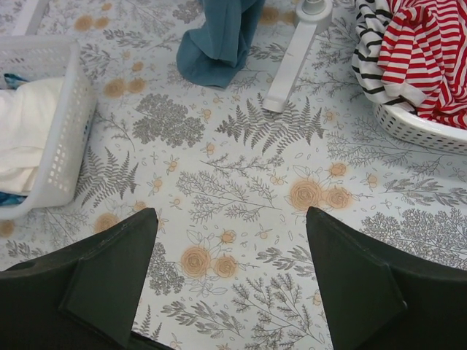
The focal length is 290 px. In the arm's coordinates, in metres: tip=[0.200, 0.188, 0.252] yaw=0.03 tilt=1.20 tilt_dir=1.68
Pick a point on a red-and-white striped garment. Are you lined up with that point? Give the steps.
Red-and-white striped garment: at (422, 61)
Spot straight below the gripper: (268, 250)
Error right in the image: about 0.166 m
Error up in the image: about 0.169 m
Image right, in the arm's axes = (cos(yaw), sin(yaw)) = (cos(0.03), sin(0.03)) = (1.000, 0.030)
Image up, in the arm's axes = (-sin(yaw), cos(yaw)) = (-0.030, 1.000)
Move = error right * image right + error up * image up = 0.166 * (1.000, 0.030) + 0.169 * (-0.030, 1.000) = (0.161, 0.174) m
New position = tip + move = (0.200, 0.188) + (0.161, 0.174) = (0.361, 0.362) m
Length of the move = sqrt(0.161^2 + 0.174^2) = 0.237 m
Lined up (within 0.02 m)? 0.237 >= 0.02, so no
